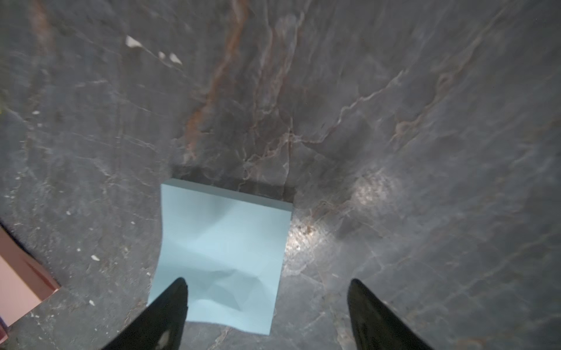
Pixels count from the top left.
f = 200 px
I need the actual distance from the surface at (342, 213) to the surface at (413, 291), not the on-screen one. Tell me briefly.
Close to 0.07 m.
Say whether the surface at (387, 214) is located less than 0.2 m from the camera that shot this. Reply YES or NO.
YES
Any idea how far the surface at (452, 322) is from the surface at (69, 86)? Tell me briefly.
I get 0.29 m.
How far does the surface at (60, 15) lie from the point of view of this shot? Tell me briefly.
Around 0.11 m.
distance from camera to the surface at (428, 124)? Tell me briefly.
Maybe 0.10 m.
